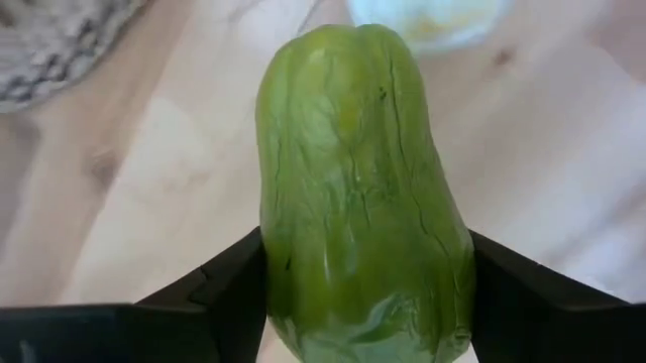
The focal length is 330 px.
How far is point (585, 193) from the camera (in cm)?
15.5
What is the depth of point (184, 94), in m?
0.159
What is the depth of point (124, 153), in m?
0.174
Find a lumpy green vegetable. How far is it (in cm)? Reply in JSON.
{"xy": [368, 245], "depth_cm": 7.2}
